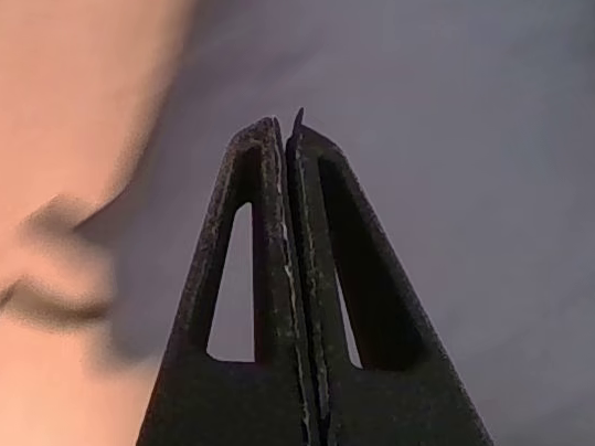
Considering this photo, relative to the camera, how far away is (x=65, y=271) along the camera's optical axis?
1.055m

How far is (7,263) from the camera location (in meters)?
1.045

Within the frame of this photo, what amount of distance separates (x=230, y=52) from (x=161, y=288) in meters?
0.164

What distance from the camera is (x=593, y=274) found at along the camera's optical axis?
446mm

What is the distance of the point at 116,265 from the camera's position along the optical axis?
20.06 inches

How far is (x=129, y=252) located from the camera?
494 millimetres

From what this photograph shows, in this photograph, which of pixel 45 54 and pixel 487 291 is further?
pixel 45 54

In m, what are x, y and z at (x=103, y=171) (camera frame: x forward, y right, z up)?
(1.049, -0.292, 0.076)

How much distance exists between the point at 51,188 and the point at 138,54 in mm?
241

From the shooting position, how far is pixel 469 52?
0.423 metres

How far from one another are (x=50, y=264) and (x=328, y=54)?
2.478 ft

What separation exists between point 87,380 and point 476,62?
82.3 centimetres

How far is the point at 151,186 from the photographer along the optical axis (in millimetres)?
491

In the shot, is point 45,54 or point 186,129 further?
point 45,54

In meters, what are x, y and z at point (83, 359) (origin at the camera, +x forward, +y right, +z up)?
(1.049, -0.318, -0.201)

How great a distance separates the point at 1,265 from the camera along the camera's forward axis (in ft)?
3.426

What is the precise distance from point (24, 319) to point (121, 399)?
0.187 m

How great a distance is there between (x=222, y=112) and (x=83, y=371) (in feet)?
2.339

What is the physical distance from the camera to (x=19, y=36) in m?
1.036

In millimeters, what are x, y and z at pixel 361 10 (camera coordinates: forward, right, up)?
(422, 37, 125)
